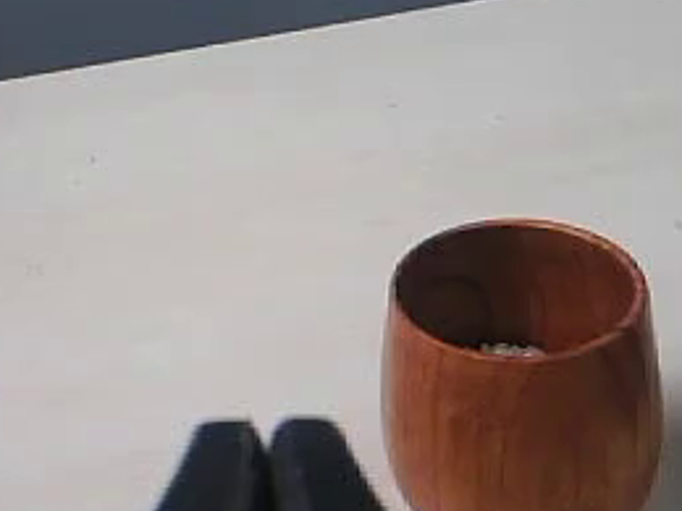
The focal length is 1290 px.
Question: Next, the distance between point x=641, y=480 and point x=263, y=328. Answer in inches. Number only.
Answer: 7

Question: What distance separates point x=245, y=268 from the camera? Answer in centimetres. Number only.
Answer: 51

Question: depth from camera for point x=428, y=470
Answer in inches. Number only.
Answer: 14

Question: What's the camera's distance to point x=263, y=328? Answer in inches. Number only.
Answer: 19

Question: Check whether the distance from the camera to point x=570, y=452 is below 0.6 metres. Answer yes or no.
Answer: yes

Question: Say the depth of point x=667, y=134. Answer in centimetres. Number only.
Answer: 58

